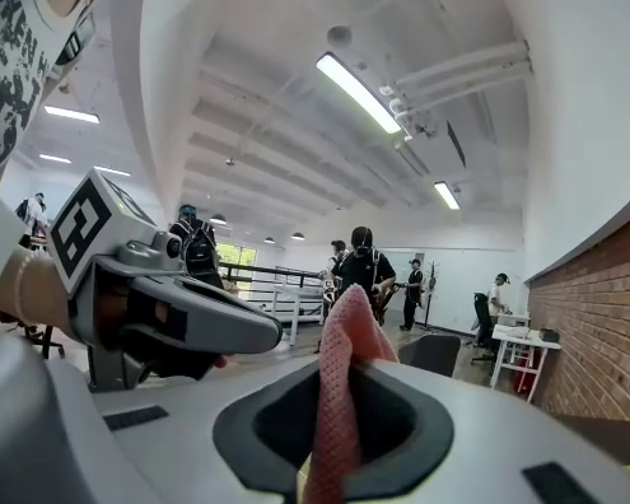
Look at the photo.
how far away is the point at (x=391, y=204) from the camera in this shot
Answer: 5.667 meters
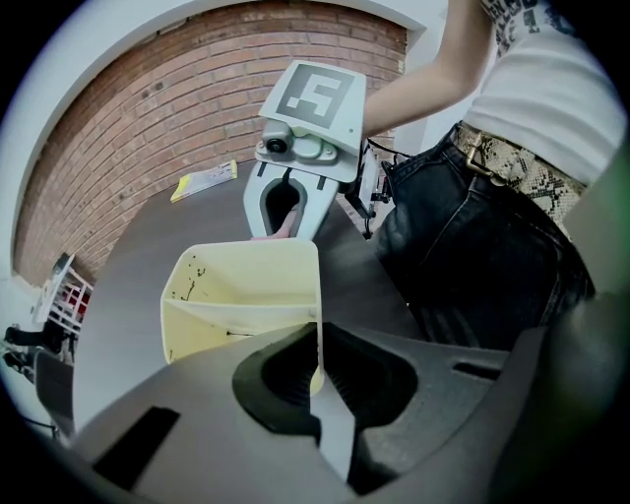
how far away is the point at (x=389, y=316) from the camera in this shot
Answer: 0.172 meters
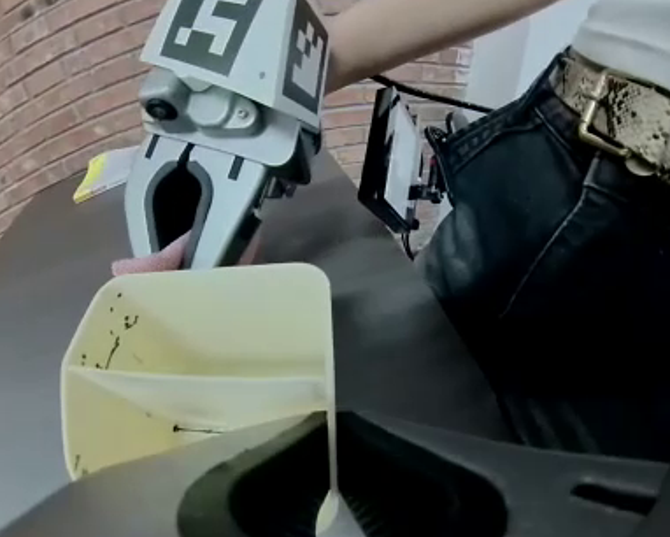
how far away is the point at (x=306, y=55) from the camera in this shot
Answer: 0.114 meters
